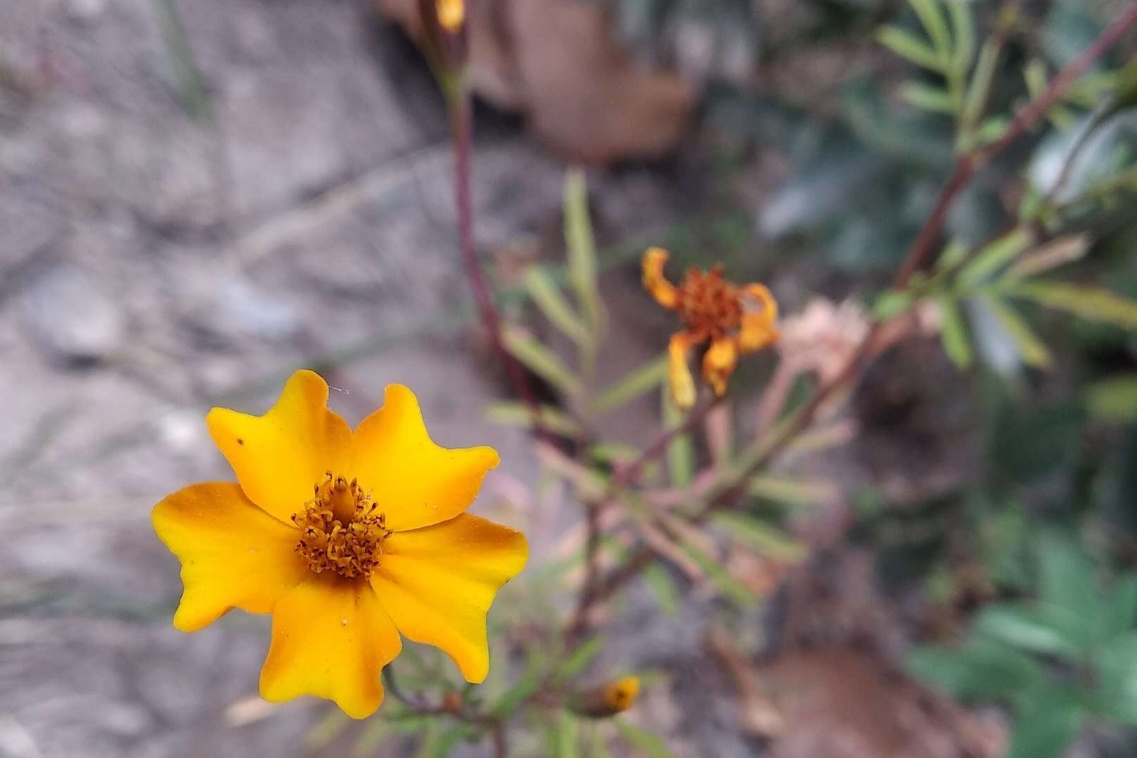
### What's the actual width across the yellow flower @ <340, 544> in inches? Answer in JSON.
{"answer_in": 1.0}

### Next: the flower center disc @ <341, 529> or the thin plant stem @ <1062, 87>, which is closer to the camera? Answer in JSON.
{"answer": "flower center disc"}

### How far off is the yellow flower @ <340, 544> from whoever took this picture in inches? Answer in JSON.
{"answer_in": 3.9}

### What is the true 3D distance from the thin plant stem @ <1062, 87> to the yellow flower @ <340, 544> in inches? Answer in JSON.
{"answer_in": 3.1}

